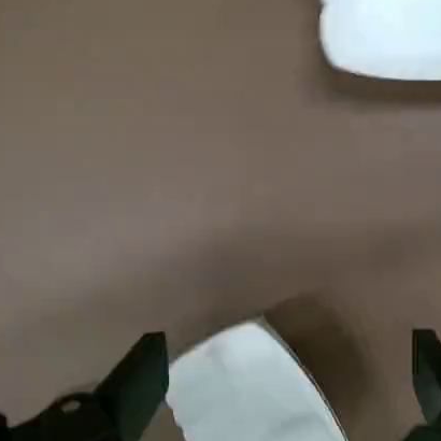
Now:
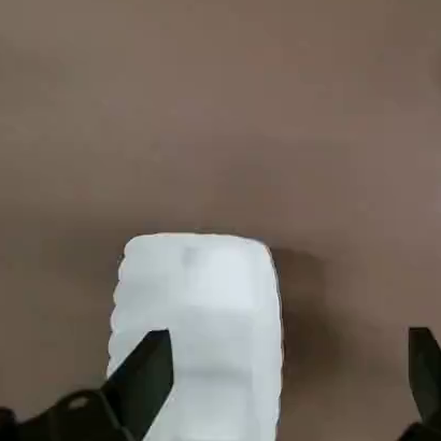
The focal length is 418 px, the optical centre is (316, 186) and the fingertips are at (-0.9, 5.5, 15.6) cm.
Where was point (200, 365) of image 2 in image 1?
[274, 426]
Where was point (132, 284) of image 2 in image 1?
[185, 401]
